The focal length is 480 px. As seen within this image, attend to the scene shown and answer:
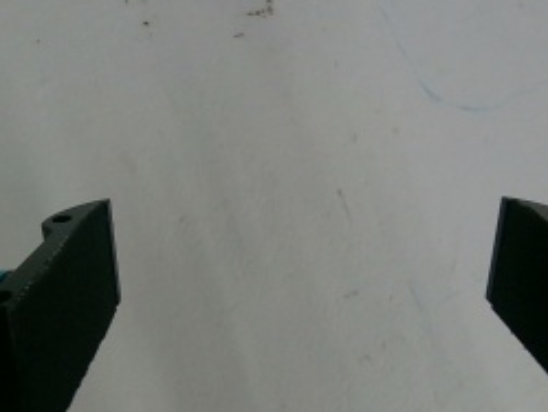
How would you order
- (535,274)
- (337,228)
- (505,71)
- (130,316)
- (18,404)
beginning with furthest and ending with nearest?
1. (505,71)
2. (337,228)
3. (130,316)
4. (535,274)
5. (18,404)

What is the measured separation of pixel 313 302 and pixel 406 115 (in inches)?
3.96

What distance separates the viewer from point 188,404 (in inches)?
7.41

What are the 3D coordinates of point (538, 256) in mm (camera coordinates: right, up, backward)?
(48, -9, -90)

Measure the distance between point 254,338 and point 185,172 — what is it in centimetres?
7.5

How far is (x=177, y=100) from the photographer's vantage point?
8.11 inches

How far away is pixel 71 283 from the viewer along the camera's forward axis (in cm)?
7.9

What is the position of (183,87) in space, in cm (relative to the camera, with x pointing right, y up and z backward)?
(-4.0, 5.2, -20.8)

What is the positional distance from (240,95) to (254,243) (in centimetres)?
6.6

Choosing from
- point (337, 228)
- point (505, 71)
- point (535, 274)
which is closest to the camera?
point (535, 274)

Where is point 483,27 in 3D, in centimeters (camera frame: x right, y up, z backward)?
(11.0, 9.4, -25.4)

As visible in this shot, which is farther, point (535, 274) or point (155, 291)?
point (155, 291)

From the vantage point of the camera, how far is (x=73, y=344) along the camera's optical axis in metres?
0.078

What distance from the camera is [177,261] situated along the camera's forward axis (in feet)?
0.642

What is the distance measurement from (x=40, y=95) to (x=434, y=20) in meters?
0.193

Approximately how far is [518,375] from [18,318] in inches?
9.01

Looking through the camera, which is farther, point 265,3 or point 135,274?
point 265,3

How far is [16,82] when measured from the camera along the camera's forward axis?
190 millimetres

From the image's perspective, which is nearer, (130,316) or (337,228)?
(130,316)

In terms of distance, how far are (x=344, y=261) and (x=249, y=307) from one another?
0.047 meters

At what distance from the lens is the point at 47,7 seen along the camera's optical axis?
19.7 cm

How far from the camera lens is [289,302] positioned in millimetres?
205

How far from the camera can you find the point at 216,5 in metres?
0.217
